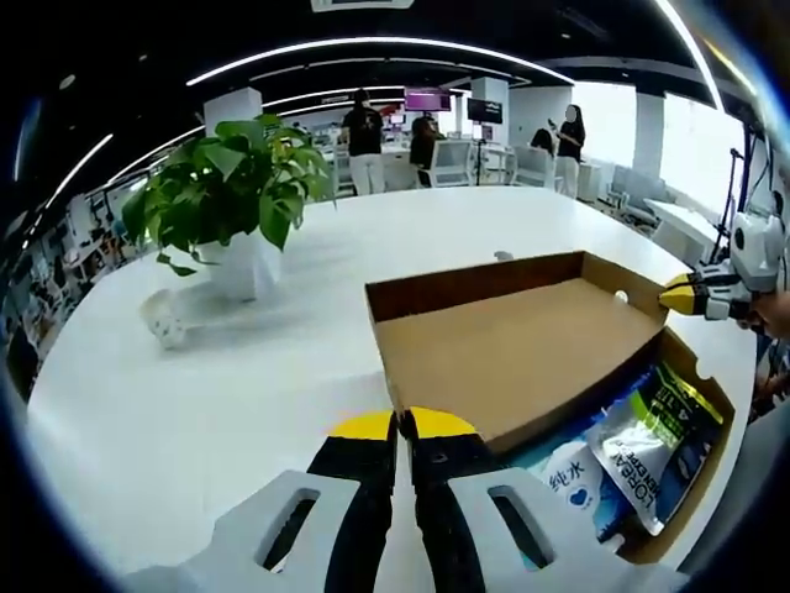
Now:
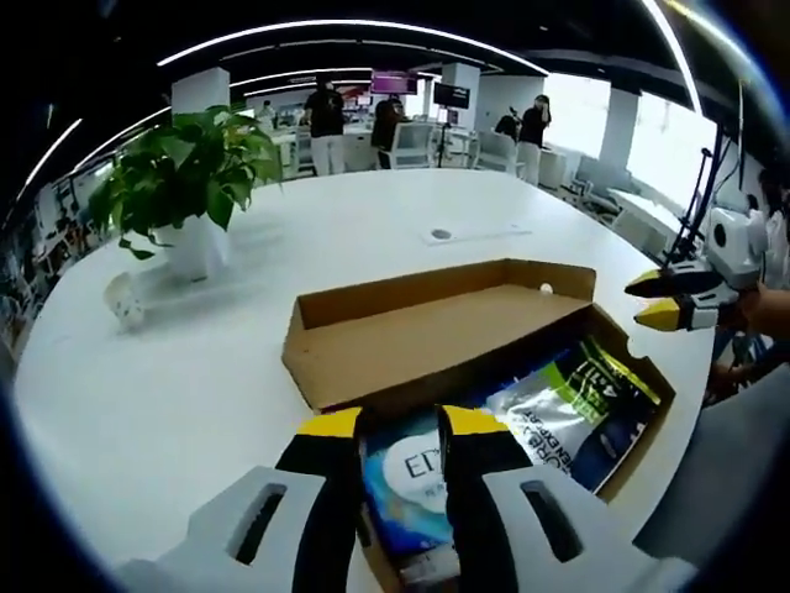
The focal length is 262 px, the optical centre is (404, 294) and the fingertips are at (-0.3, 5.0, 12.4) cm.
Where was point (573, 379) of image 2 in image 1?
[653, 406]
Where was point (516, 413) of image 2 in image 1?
[610, 445]
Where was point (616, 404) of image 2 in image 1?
[689, 427]
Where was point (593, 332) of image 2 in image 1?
[666, 357]
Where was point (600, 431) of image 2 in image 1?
[677, 455]
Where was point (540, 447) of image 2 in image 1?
[631, 476]
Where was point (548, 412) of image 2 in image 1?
[636, 440]
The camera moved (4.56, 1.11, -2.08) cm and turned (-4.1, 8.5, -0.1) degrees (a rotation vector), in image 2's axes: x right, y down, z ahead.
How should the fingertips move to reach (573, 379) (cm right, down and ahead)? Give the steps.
In image 1: (653, 406)
Lens distortion: too large to triangulate
Estimated depth ~ 19.2 cm
Right of the camera ~ 15.4 cm
Down from the camera ~ 7.8 cm
Offset = (right, down, depth) - fingertips = (15.4, 7.8, 19.2) - (-0.3, 5.0, 12.4) = (15.7, 2.8, 6.8) cm
Between the fingers? no
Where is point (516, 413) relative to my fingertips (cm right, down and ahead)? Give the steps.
In image 1: (610, 445)
Lens distortion: too large to triangulate
Estimated depth ~ 17.2 cm
Right of the camera ~ 8.6 cm
Down from the camera ~ 9.1 cm
Offset = (right, down, depth) - fingertips = (8.6, 9.1, 17.2) - (-0.3, 5.0, 12.4) = (8.9, 4.1, 4.8) cm
Between the fingers? no
